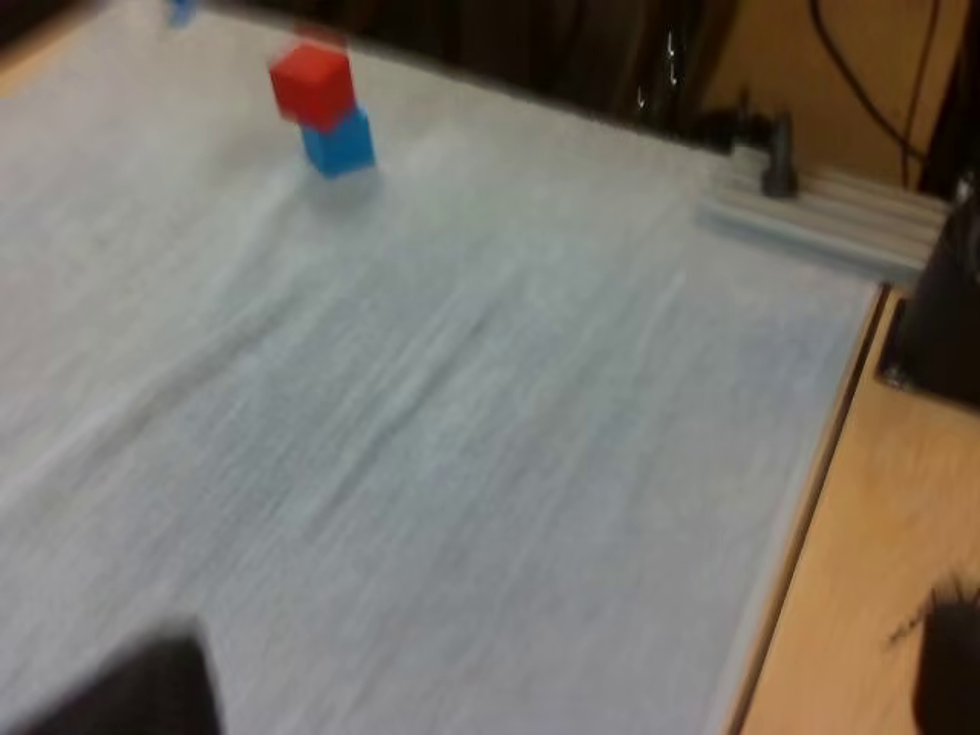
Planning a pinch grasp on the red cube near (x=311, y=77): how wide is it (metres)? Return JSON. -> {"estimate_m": 0.050}
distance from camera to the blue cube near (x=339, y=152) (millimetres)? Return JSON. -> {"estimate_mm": 644}
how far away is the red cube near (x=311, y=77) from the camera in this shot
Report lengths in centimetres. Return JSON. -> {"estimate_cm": 60.4}
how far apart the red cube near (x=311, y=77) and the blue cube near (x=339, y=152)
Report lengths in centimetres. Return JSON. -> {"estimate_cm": 5.6}
